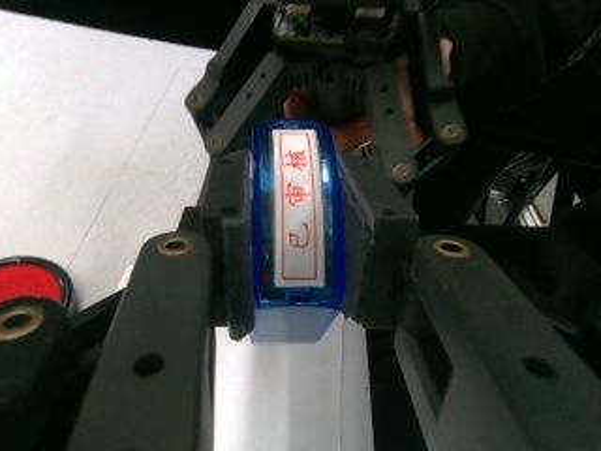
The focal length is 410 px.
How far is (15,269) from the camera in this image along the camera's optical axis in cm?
23.2

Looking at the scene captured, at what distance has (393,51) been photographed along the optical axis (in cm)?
17.9

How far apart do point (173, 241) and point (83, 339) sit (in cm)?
2.4

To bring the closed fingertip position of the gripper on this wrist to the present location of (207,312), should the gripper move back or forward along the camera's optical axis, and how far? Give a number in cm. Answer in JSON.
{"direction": "back", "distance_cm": 4.4}

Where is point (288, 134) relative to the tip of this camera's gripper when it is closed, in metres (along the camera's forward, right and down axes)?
(0.008, 0.002, -0.021)

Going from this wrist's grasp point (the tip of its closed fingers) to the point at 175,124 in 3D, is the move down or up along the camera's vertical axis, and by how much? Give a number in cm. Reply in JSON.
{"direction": "up", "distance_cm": 9.2}

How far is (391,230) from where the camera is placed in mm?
87

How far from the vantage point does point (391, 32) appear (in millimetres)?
165

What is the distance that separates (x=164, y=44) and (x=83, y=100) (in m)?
0.156

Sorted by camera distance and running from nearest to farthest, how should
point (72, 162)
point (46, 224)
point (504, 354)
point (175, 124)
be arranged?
point (504, 354) → point (46, 224) → point (72, 162) → point (175, 124)

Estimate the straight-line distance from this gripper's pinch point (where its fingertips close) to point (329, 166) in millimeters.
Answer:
17

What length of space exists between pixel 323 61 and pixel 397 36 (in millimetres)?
32

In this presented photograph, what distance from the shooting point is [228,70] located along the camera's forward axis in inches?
7.14

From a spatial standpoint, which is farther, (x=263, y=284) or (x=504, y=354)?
(x=263, y=284)

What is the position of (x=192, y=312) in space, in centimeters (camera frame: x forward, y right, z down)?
(6.2, -1.7, 1.4)

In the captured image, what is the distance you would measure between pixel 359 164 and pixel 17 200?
28.3 centimetres

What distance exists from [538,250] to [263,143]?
34.9cm

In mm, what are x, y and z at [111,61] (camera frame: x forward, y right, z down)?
(440, -213, -185)

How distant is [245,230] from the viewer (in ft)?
0.283

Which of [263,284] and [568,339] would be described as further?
[263,284]

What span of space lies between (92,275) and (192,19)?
527 mm

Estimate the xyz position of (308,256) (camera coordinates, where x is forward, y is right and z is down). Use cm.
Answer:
(10.1, 0.2, 0.8)

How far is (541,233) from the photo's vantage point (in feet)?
1.319

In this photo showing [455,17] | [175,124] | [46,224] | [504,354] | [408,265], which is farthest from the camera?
[175,124]

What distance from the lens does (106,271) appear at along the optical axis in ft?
0.850

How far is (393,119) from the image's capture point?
16.3cm

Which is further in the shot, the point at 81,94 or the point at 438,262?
the point at 81,94
